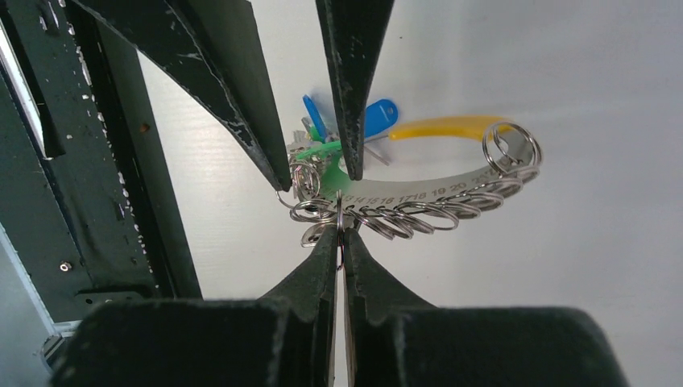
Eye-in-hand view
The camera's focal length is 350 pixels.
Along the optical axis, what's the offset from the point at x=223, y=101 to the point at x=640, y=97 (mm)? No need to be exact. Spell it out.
one hundred eighty-one millimetres
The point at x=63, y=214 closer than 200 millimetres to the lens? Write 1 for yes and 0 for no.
0
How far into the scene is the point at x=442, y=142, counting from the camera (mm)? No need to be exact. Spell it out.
two hundred eighty-nine millimetres
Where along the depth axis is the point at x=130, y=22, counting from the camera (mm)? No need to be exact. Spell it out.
seventy-three millimetres
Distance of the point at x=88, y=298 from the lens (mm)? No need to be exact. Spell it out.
three hundred forty-three millimetres
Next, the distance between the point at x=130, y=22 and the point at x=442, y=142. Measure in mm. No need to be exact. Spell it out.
two hundred fifty-one millimetres
